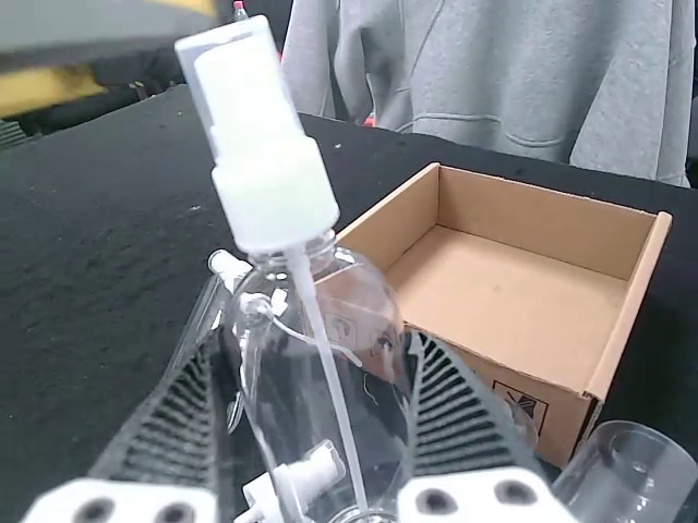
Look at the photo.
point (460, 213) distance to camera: 37 cm
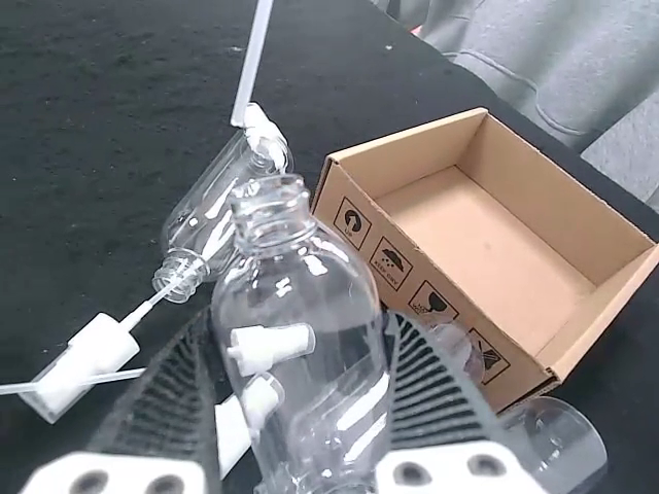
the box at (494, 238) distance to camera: 34 cm
